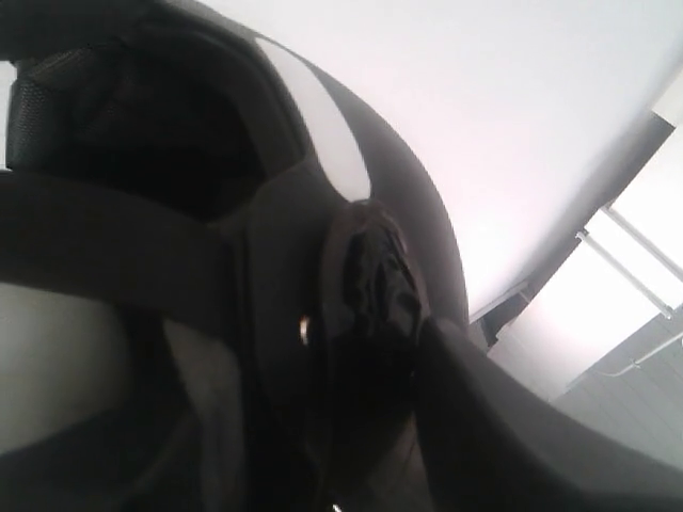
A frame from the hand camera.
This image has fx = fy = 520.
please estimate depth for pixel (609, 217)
I'd estimate 8.5 feet.
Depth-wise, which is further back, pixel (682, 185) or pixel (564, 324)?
Pixel (564, 324) sits farther back.
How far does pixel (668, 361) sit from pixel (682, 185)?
My estimate is 6.1 feet.
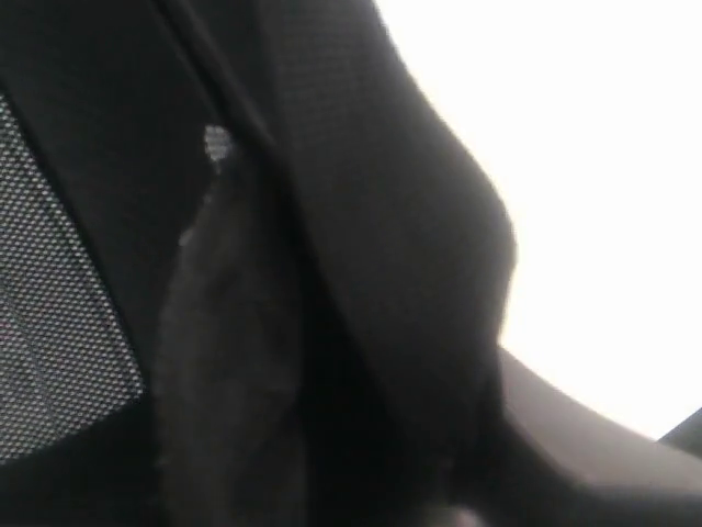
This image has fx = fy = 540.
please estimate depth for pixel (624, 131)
I'd estimate 0.8 feet.
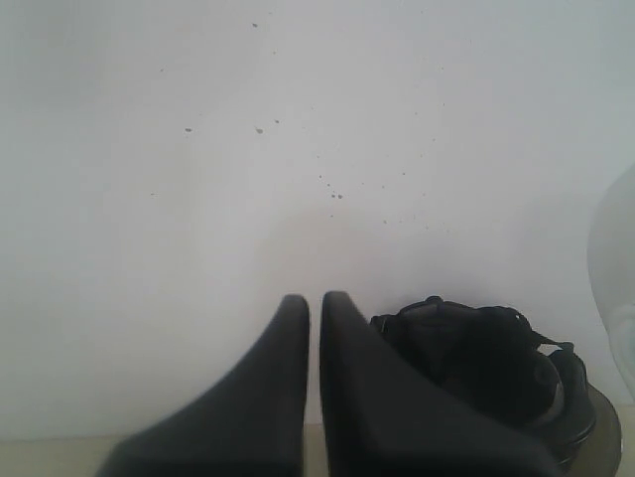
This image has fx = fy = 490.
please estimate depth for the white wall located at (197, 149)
I'd estimate 2.2 feet.
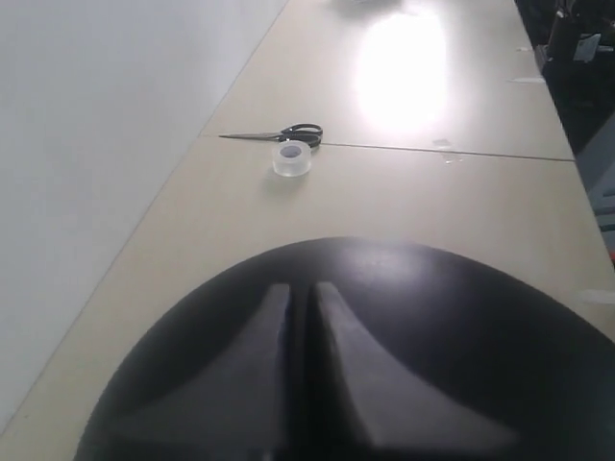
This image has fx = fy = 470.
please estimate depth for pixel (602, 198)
I'd estimate 4.7 feet.
